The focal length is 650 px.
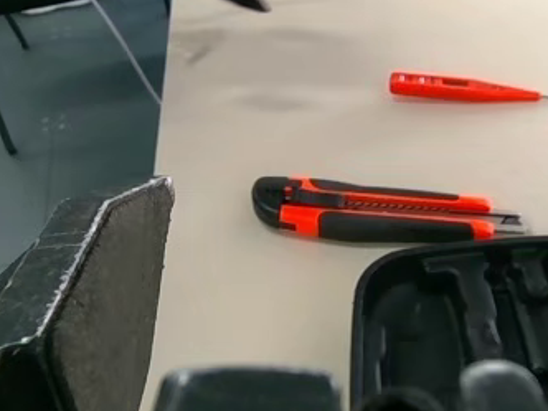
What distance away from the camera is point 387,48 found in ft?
1.582

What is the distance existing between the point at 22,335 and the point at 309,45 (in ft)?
1.495

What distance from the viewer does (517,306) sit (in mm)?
295

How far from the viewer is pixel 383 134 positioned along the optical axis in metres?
0.414

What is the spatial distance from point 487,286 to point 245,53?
10.86 inches

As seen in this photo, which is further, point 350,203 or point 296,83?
point 296,83

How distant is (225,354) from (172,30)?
30.4 cm

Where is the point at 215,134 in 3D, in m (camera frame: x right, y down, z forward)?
(-0.037, -0.047, 0.432)

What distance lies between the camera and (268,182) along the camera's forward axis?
37.5 cm

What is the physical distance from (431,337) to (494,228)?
0.256ft

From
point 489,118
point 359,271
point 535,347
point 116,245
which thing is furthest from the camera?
point 489,118

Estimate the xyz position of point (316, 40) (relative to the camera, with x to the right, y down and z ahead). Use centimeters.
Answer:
(3.3, -12.7, 49.9)

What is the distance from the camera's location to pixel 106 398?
0.235 ft

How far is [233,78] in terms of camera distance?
47.4 centimetres

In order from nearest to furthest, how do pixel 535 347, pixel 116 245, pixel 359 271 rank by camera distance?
pixel 116 245, pixel 535 347, pixel 359 271

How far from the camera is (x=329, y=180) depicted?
0.373 metres

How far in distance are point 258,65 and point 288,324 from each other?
22.6 centimetres

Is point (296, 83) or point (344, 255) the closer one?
point (344, 255)

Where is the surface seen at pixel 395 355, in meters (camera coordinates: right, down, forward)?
(0.054, 0.066, 0.290)

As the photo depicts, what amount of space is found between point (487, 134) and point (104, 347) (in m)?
0.369

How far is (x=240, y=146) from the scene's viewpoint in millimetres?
422

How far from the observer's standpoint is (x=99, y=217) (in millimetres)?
75

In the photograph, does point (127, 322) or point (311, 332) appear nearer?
point (127, 322)
